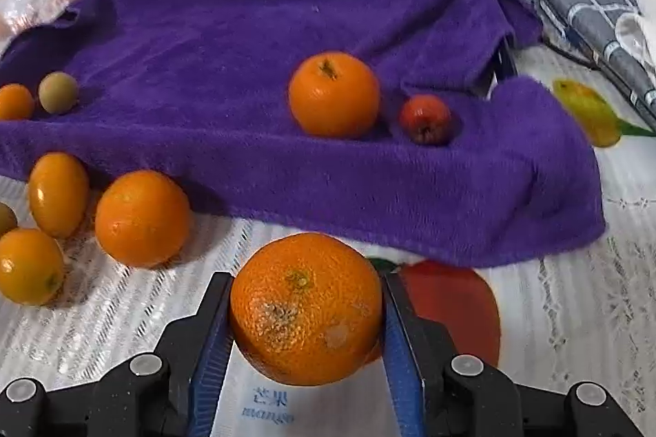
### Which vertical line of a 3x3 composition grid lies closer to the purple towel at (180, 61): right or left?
left

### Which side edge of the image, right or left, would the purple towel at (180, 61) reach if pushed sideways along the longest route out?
right

